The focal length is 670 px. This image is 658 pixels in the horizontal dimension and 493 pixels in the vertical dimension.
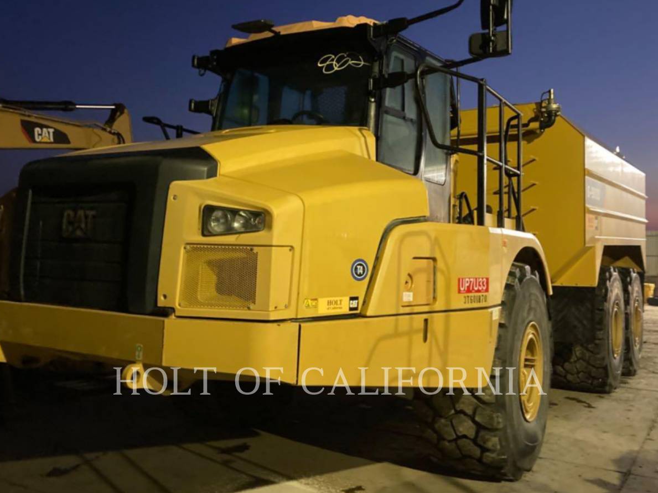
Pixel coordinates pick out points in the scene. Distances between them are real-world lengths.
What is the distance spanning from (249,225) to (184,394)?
2916mm

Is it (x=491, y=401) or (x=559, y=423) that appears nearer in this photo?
(x=491, y=401)

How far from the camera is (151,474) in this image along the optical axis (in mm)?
4380

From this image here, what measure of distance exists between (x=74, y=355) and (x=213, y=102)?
2.57 meters

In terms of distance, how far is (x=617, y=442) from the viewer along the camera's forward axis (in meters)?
5.46

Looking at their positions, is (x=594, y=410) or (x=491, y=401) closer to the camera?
(x=491, y=401)

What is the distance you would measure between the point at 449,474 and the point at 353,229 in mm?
2125

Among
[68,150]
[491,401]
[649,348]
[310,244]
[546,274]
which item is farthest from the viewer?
[649,348]

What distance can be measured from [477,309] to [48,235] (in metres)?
2.45

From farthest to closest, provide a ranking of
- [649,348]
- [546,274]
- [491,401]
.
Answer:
[649,348]
[546,274]
[491,401]

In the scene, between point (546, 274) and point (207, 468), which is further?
point (546, 274)

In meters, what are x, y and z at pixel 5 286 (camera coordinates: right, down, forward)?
(-1.81, 0.22, 3.74)

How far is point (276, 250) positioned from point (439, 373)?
1307 millimetres

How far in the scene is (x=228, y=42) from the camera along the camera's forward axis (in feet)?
16.4

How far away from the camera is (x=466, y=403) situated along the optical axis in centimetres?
419

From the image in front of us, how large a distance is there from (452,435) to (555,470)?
3.34ft

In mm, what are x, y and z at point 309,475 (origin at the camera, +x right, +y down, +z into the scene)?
(-132, 1510, 4485)

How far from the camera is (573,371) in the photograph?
7359mm

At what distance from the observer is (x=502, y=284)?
428cm

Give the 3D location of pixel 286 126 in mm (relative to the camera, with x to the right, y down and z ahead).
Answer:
(-272, -776, 4326)

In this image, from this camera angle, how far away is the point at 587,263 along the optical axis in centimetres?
654

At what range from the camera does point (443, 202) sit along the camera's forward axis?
472 cm

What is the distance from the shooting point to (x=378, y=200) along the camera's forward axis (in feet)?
11.2
